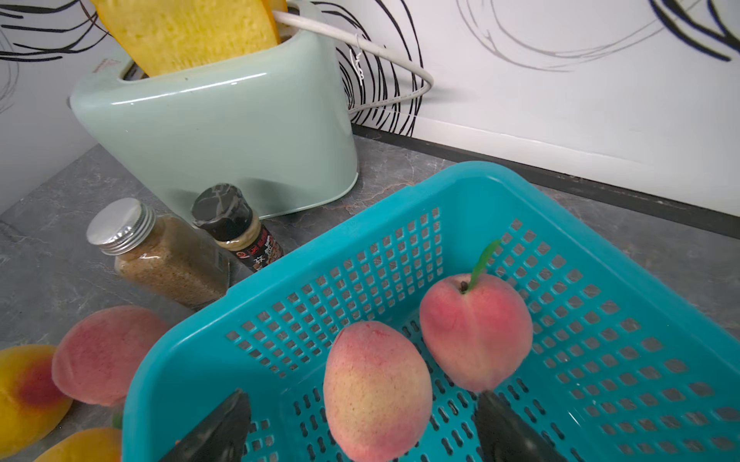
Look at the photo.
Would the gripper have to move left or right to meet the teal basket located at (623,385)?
Right.

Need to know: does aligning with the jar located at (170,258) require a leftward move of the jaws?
Yes.

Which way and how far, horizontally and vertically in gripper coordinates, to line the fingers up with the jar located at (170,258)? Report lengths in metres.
Left: 0.161m; down: 0.028m.

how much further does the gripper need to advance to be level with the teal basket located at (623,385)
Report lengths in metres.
0.036m.

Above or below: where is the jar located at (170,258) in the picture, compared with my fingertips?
Above.

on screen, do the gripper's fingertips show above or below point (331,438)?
Above.

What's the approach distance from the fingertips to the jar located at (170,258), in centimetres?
11.8cm.

